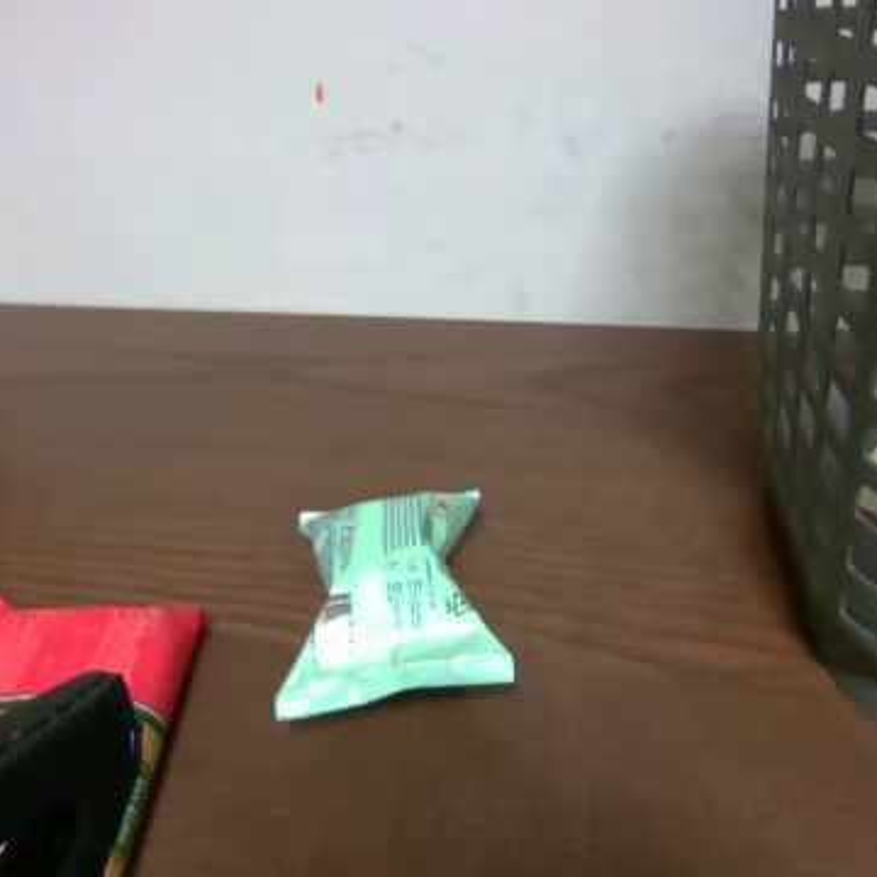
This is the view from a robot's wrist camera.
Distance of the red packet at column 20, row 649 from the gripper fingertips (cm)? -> 27.8 cm
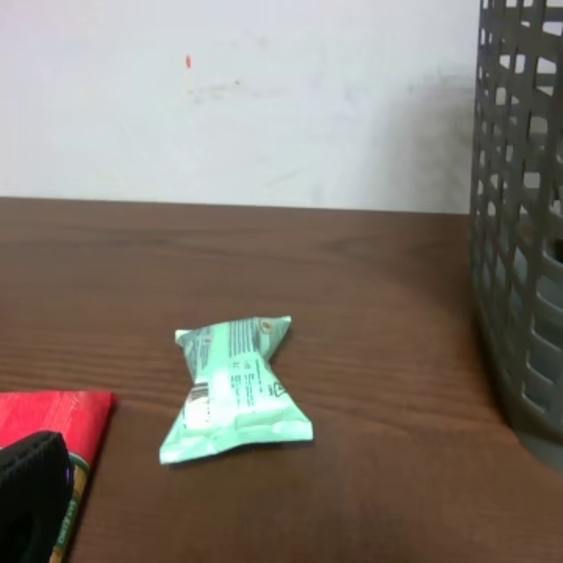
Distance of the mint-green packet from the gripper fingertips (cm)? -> 21.0 cm
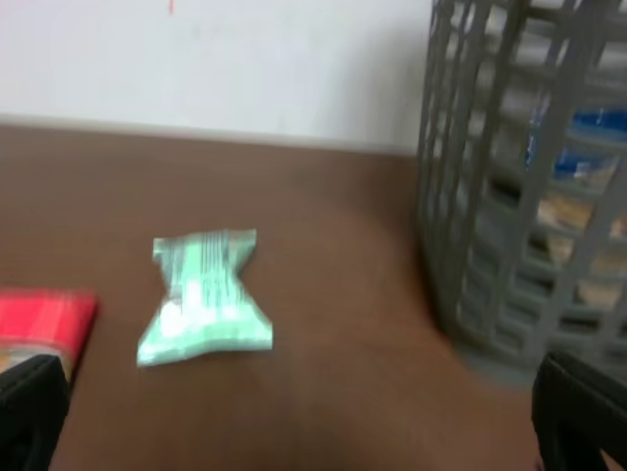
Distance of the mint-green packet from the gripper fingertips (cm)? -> 20.9 cm
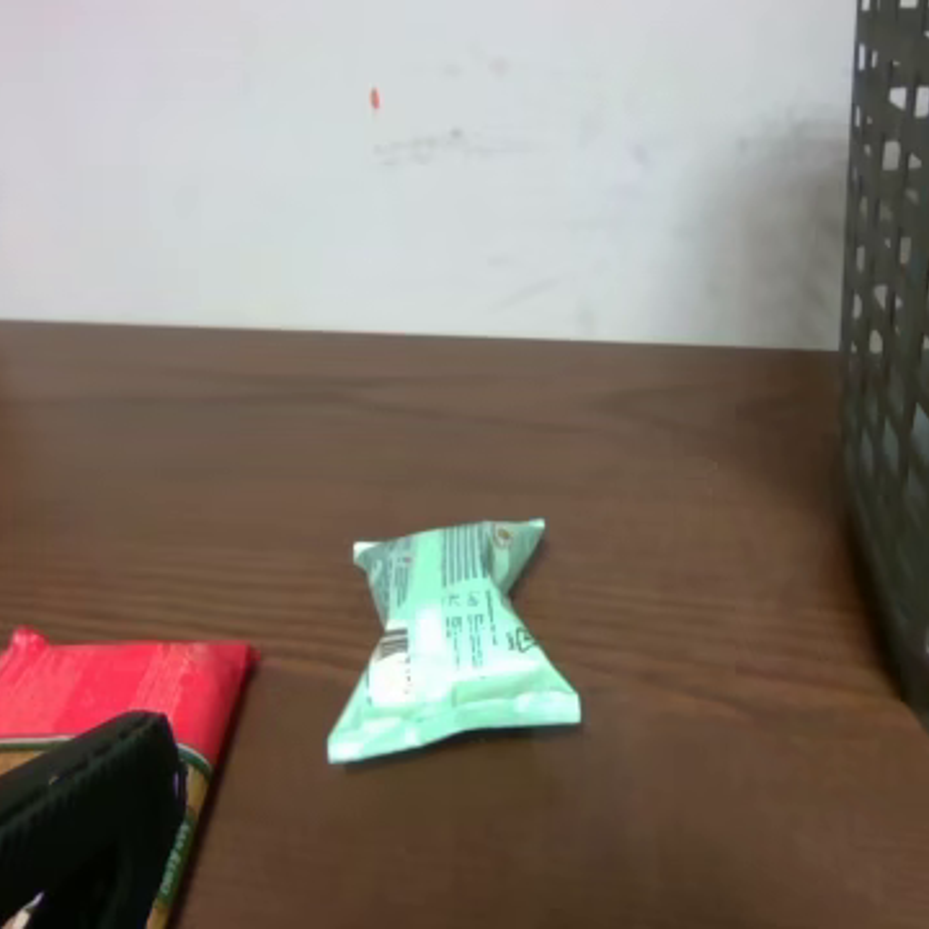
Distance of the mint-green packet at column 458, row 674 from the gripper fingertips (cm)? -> 21.0 cm
